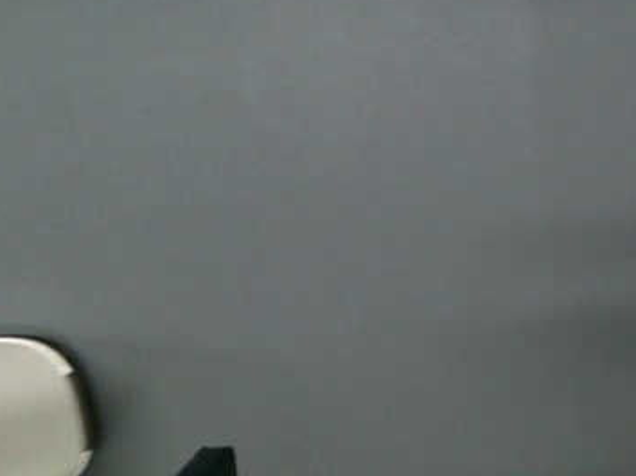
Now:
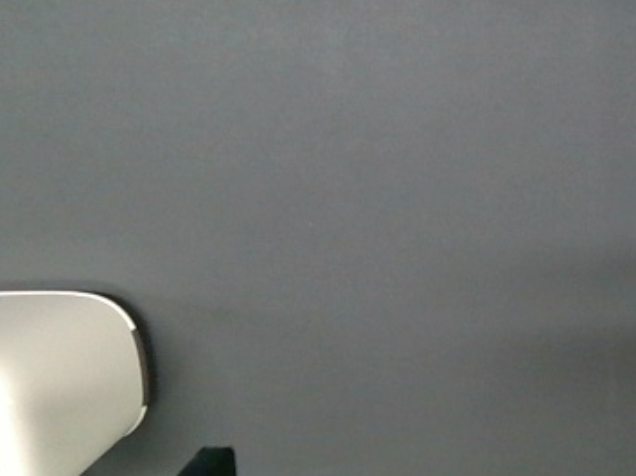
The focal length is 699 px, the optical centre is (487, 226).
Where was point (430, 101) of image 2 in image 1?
[356, 121]
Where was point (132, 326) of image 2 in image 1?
[65, 369]
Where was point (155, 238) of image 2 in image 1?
[84, 277]
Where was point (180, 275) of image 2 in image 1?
[113, 315]
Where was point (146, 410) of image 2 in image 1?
[90, 455]
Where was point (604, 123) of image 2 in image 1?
[542, 133]
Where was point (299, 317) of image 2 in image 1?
[238, 351]
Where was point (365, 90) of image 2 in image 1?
[288, 113]
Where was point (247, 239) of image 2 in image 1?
[178, 274]
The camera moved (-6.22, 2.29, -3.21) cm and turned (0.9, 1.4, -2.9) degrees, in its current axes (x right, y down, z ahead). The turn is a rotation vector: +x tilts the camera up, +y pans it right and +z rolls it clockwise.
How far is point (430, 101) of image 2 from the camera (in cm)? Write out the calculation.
Match in image 1: (356, 121)
Lens distortion: small
With the camera's turn undone = (356, 121) rotated by (-0.9, -1.4, 2.9) degrees = (344, 125)
Shift in x = 344 − 430 = -86 px
Pixels from centre = 344 − 487 = -143 px
Depth = (focal length × move right − pixels from centre × move ahead) ÷ shift = (699 × (-6.22) − (-143) × (-3.21)) ÷ (-86) = (-4347.78 − 459.03) ÷ (-86) = -4806.81 ÷ (-86) = 55.9 cm
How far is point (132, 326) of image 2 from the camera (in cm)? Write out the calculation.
Match in image 1: (65, 369)
Lens distortion: small
With the camera's turn undone = (65, 369) rotated by (-0.9, -1.4, 2.9) degrees = (33, 360)
Shift in x = 33 − 132 = -99 px
Pixels from centre = 33 − 487 = -454 px
Depth = (focal length × move right − pixels from centre × move ahead) ÷ shift = (699 × (-6.22) − (-454) × (-3.21)) ÷ (-99) = (-4347.78 − 1457.34) ÷ (-99) = -5805.12 ÷ (-99) = 58.6 cm
